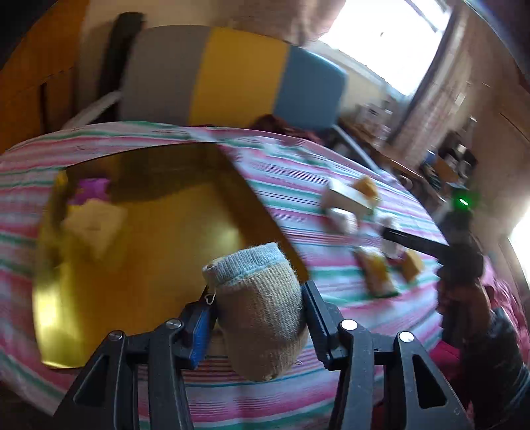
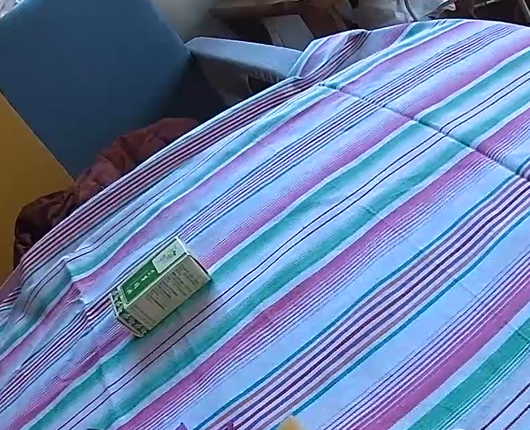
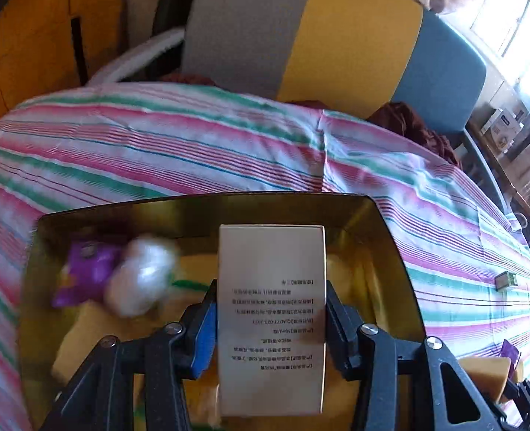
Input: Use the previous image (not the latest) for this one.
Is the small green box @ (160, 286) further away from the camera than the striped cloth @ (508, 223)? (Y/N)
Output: Y
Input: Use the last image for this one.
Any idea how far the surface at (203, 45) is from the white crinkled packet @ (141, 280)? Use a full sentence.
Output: Taking depth into account, the surface at (203, 45) and the white crinkled packet @ (141, 280) are 796 millimeters apart.
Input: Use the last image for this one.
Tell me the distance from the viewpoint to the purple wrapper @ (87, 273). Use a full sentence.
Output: The distance from the camera to the purple wrapper @ (87, 273) is 114 millimeters.
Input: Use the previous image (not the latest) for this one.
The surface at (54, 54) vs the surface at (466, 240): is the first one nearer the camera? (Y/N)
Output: N
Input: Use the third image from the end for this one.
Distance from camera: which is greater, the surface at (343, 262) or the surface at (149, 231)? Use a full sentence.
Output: Between the surface at (343, 262) and the surface at (149, 231), the greater distance from the camera belongs to the surface at (343, 262).
